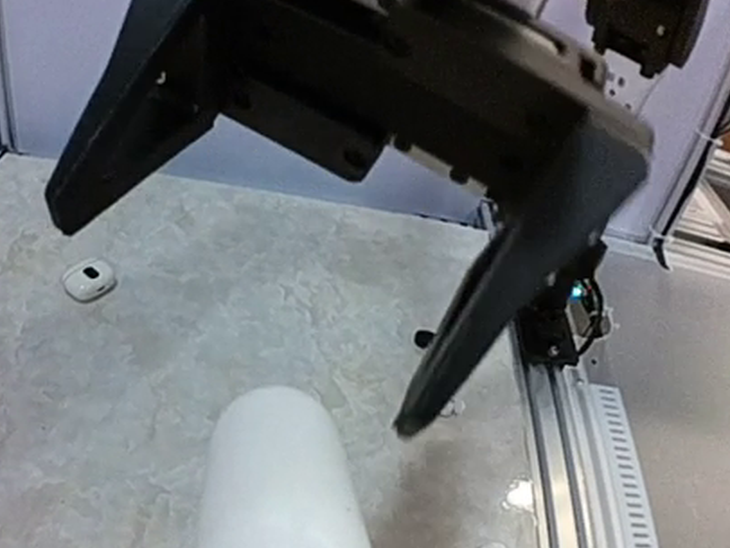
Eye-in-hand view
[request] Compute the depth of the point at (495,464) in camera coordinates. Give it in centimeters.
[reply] 53.5 cm
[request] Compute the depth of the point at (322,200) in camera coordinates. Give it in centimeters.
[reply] 81.5 cm
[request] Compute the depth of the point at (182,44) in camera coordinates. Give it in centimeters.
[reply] 13.5 cm
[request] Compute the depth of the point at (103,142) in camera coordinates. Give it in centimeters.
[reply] 12.7 cm
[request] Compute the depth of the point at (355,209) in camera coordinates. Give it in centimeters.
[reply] 81.4 cm
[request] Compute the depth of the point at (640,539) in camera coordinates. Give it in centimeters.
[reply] 49.5 cm
